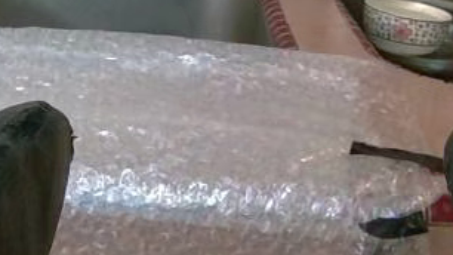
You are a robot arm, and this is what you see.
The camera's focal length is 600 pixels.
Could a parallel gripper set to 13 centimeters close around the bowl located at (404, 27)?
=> yes
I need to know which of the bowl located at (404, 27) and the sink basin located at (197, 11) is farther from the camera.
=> sink basin
